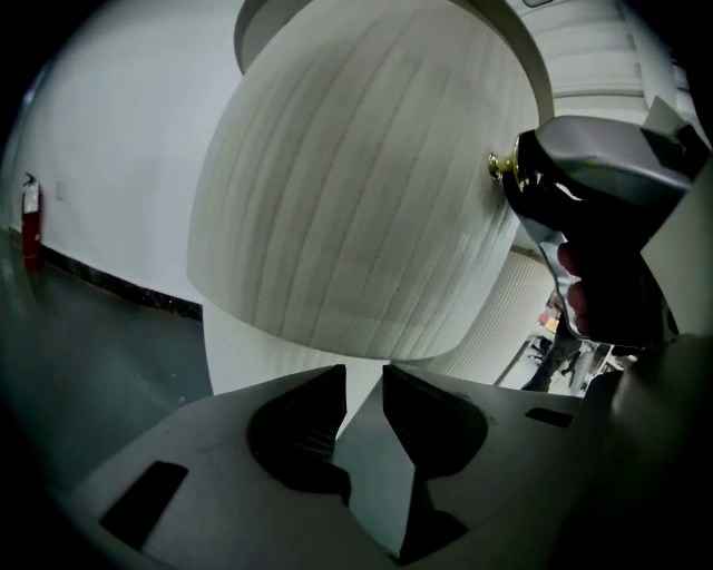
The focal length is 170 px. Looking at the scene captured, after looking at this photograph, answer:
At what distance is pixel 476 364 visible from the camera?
0.544 m

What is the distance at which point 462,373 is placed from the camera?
0.571 metres

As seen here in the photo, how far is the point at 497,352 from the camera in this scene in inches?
19.99

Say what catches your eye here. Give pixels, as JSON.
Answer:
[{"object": "small brass knob", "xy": [497, 166]}]

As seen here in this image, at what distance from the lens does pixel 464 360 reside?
1.871ft

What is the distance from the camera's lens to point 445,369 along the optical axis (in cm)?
62.7
